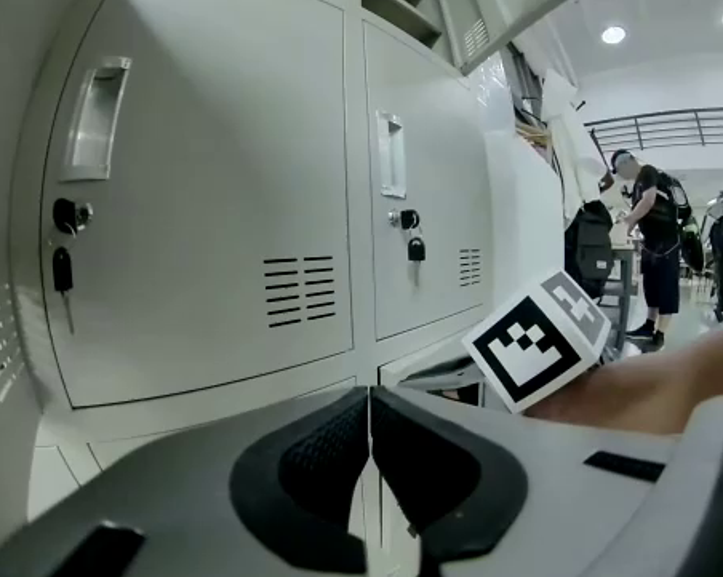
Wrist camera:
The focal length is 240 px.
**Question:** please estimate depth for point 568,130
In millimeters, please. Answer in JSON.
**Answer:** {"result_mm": 763}

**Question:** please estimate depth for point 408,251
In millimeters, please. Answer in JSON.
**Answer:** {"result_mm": 265}

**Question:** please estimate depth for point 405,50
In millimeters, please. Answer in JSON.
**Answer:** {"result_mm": 259}

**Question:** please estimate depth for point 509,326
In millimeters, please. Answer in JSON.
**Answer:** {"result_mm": 142}

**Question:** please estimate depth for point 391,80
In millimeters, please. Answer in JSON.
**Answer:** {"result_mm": 250}

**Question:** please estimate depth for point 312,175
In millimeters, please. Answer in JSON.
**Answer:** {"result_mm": 210}

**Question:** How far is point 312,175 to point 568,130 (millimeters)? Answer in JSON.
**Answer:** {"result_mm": 1292}

